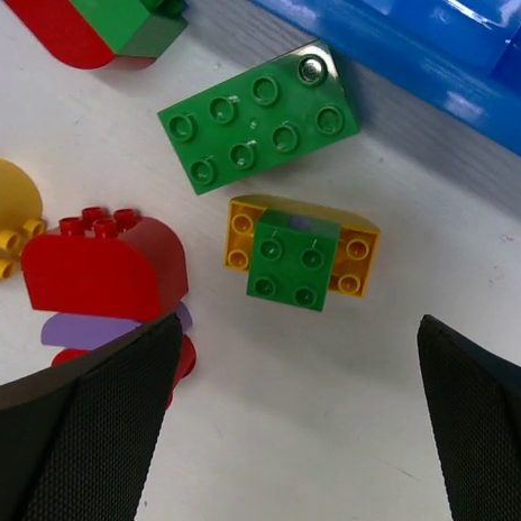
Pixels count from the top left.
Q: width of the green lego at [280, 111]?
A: Probably around 3.1 cm.
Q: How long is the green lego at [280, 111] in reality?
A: I'd put the green lego at [280, 111] at 6.1 cm.
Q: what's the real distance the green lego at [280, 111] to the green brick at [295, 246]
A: I get 4.8 cm.
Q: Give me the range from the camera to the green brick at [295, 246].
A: The green brick at [295, 246] sits about 16.5 cm away.
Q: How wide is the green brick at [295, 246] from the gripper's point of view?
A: 3.0 cm
